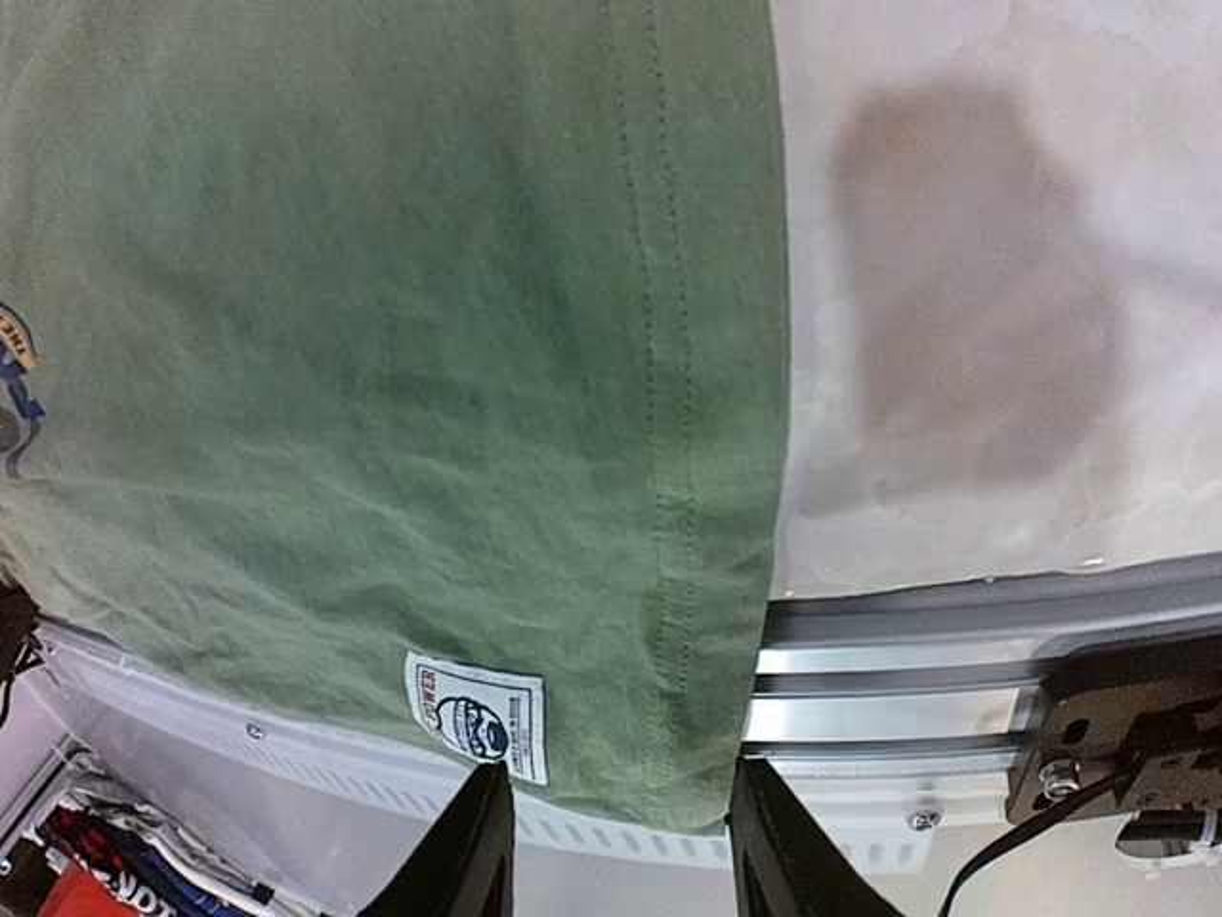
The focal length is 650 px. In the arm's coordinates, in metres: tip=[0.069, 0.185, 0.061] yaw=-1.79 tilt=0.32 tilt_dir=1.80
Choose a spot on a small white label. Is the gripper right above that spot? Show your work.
Small white label: pixel (485, 715)
Spot straight below the gripper: (688, 579)
Error right in the picture ≈ -0.051 m
Error up in the picture ≈ -0.053 m
Picture right, in the arm's axes = (cos(yaw), sin(yaw)) = (cos(-1.79), sin(-1.79)) = (-0.217, -0.976)
Picture up, in the arm's axes = (-sin(yaw), cos(yaw)) = (0.976, -0.217)
Move = error right × picture right + error up × picture up = -0.051 × (-0.217, -0.976) + (-0.053) × (0.976, -0.217) = (-0.041, 0.061) m
Goal = tip + move = (0.069, 0.185) + (-0.041, 0.061) = (0.028, 0.246) m
Length of the move = √((-0.041)² + 0.061²) = 0.073 m
Lined up (within 0.02 m)? 0.073 ≥ 0.02, so no
